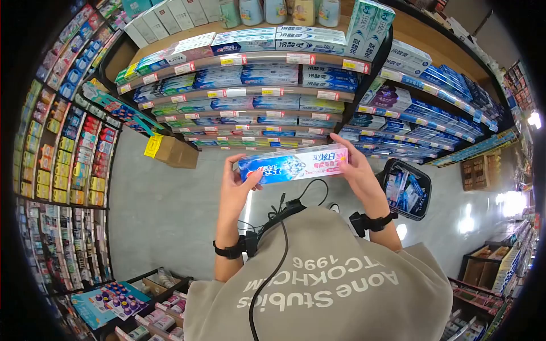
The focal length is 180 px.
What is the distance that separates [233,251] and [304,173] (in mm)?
245

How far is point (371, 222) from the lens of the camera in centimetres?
38.2

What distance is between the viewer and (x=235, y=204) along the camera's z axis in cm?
35.6

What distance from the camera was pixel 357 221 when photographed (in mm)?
401

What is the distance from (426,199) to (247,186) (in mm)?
1464

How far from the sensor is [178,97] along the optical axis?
68.9cm

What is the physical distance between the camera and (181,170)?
63.73 inches

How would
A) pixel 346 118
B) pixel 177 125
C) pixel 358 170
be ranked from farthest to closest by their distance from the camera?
pixel 177 125
pixel 346 118
pixel 358 170

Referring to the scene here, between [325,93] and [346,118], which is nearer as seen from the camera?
[325,93]

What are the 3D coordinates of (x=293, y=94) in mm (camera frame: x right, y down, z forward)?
(65, -389, 801)

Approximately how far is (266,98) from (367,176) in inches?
26.00

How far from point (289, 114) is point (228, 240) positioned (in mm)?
798

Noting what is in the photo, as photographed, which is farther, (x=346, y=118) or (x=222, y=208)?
(x=346, y=118)

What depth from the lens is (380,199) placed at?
1.160 ft

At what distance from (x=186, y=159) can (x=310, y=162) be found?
141.3cm

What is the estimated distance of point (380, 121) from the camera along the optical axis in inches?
35.19

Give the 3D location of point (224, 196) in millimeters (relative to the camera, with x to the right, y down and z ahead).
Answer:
(-117, 49, 360)

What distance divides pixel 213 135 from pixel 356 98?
102.3 centimetres

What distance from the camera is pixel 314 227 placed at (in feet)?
1.48

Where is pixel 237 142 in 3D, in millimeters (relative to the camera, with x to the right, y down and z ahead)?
(-351, -256, 1401)

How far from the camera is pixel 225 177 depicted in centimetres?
36.6

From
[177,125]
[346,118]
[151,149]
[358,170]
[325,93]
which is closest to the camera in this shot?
[358,170]

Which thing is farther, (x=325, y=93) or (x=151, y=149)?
(x=151, y=149)
